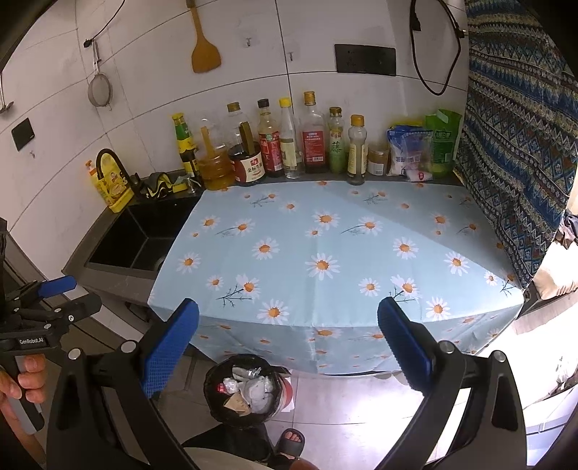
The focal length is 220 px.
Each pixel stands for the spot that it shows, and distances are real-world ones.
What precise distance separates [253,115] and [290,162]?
19.5 centimetres

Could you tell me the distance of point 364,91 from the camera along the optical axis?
0.50 m

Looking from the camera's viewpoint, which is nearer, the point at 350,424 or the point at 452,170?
the point at 452,170

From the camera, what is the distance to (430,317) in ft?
1.04

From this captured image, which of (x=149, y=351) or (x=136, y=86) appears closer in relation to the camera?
(x=149, y=351)

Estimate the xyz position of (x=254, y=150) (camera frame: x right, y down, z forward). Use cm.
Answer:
(-9.2, -26.2, 60.9)

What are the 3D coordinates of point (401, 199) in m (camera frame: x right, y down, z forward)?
(0.312, -0.111, 0.535)

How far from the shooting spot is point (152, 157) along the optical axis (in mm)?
733

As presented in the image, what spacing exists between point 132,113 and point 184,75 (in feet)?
0.92

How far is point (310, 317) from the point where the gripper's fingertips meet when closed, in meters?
0.25

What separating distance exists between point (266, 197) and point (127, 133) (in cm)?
66.1

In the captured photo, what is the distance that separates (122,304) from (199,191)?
2.197ft

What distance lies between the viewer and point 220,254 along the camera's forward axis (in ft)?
1.60

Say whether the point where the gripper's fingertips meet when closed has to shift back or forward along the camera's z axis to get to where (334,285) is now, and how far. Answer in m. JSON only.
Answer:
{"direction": "forward", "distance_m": 0.267}

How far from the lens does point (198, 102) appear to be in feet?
1.86

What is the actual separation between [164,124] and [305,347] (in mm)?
825

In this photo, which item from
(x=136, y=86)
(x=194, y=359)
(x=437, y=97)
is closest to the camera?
(x=437, y=97)

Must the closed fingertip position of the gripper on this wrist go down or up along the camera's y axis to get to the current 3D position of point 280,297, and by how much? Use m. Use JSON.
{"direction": "down", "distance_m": 0.067}

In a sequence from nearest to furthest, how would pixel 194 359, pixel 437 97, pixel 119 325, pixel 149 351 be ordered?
pixel 149 351 < pixel 437 97 < pixel 119 325 < pixel 194 359

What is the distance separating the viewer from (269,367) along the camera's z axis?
0.58 metres

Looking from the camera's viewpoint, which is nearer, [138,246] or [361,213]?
[361,213]

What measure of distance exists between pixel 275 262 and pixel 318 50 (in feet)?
1.86

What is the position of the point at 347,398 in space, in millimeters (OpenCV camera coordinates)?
(312, 810, 893)

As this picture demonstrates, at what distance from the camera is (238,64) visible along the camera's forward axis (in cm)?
47.6

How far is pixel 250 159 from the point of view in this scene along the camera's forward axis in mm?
606

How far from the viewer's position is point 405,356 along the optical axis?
0.248ft

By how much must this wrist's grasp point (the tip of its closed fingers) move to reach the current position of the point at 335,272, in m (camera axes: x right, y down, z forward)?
(0.093, 0.024, 0.287)
